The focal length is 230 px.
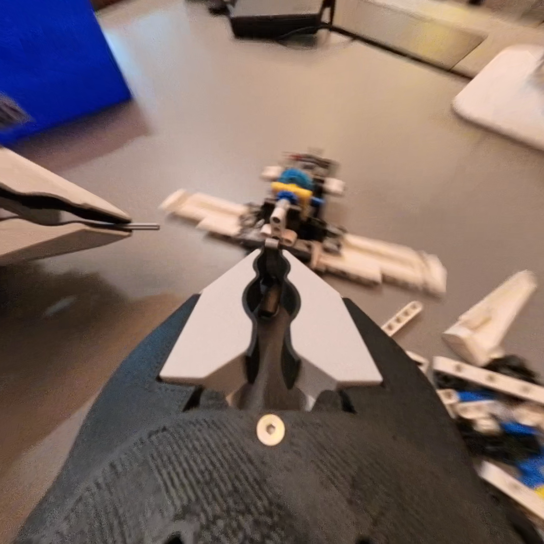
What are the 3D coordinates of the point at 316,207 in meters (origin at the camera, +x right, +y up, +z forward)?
(0.033, 0.047, 0.167)

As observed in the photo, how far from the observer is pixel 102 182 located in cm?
24.1

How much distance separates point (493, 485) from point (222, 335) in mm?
164

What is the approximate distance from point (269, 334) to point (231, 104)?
11.01 inches

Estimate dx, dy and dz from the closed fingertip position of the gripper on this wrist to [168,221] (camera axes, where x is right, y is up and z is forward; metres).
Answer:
(-0.097, 0.033, 0.062)

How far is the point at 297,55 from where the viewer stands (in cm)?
31.5

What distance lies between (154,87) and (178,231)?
0.792 ft

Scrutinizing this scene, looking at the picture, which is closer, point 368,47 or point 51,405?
point 51,405

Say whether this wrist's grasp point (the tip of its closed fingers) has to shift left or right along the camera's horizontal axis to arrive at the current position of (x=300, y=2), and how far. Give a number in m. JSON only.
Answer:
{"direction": "right", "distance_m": 0.039}

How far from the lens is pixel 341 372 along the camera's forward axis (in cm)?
6.6

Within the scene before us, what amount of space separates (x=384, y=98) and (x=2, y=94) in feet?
1.341

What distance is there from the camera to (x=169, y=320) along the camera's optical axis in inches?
3.25

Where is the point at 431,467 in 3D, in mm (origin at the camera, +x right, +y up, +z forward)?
(31, -38, 45)

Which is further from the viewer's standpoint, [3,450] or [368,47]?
[368,47]

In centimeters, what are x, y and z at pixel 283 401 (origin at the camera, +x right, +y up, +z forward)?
(0.7, -8.3, 14.8)

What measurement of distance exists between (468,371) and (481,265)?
0.088m

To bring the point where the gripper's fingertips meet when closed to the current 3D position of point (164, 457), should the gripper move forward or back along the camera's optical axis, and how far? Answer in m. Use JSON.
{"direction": "back", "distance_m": 0.107}

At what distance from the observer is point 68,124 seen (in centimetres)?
28.5

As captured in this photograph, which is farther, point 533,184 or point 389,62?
point 389,62

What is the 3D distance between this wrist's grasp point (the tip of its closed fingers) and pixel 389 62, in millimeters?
330

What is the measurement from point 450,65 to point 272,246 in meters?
0.361

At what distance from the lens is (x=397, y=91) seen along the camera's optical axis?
27.0cm

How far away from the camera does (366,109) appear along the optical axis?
0.854 ft

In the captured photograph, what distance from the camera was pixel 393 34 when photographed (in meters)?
0.322

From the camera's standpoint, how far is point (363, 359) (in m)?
0.069

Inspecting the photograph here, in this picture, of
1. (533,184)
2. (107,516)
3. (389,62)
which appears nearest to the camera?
(107,516)

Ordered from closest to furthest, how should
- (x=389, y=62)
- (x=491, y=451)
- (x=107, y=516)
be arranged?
(x=107, y=516), (x=491, y=451), (x=389, y=62)
